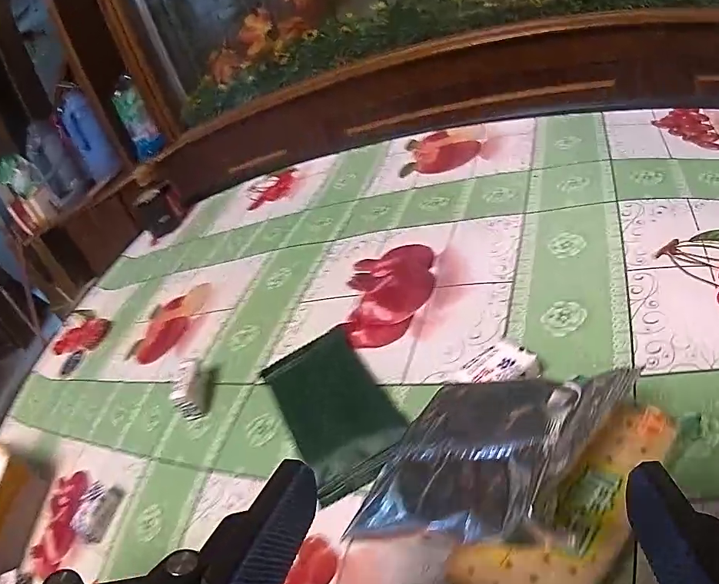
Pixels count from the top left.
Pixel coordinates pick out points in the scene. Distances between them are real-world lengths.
* **Distance (the spot at 96,338, the spot at 564,532):** 45.9 centimeters
* **depth of the spot at 96,338:** 43.3 centimeters
* **camera-to-spot at 382,430 distance:** 19.9 centimeters
* **the spot at 564,532 camera range:** 12.0 centimeters
